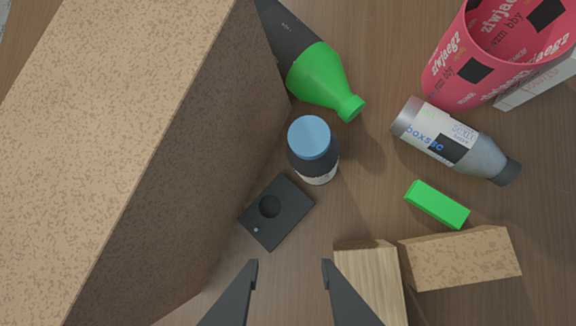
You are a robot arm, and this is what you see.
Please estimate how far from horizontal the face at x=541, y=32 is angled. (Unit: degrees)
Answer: roughly 89 deg
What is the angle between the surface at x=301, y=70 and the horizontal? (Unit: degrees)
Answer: roughly 29 deg
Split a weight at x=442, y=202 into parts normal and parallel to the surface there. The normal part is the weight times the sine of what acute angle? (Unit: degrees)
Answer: roughly 90 deg
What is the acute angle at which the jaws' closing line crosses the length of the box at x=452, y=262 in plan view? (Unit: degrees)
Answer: roughly 11 deg
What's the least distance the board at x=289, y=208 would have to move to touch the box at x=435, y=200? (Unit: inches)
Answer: roughly 4 inches
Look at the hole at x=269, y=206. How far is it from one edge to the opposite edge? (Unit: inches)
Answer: roughly 1 inch
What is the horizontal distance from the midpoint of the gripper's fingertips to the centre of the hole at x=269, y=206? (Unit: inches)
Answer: roughly 2 inches
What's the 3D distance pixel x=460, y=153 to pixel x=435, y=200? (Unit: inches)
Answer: roughly 2 inches
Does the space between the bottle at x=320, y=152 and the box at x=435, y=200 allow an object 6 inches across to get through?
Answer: nope
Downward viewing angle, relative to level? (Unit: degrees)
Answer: roughly 77 deg
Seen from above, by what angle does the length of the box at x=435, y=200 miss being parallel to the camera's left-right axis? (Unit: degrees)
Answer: roughly 35 deg
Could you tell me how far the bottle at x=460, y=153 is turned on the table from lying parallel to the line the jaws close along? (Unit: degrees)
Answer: roughly 35 deg
